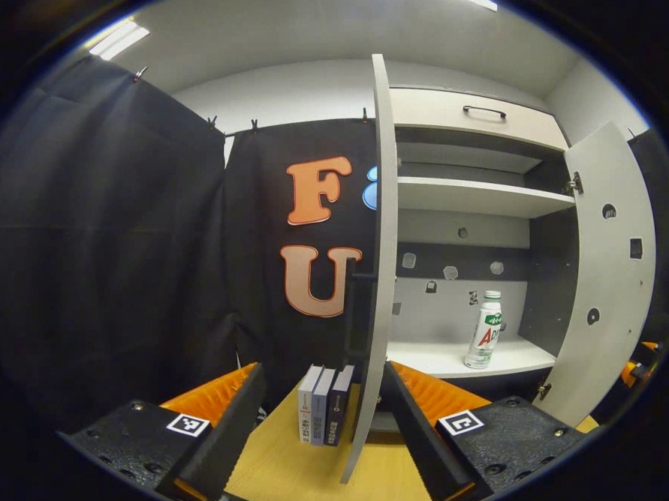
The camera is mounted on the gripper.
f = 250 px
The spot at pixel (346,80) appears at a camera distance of 105.9cm.
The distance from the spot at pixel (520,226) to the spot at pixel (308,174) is 87.2cm.
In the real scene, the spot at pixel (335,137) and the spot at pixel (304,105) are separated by 36.2cm, point to point.
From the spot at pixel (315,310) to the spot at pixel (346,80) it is 140.3cm.
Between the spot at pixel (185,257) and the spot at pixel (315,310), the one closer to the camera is the spot at pixel (185,257).
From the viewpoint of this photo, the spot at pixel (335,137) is 102.0cm away.
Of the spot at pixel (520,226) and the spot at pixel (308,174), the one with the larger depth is the spot at pixel (308,174).
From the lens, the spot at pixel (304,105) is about 110.0cm away.
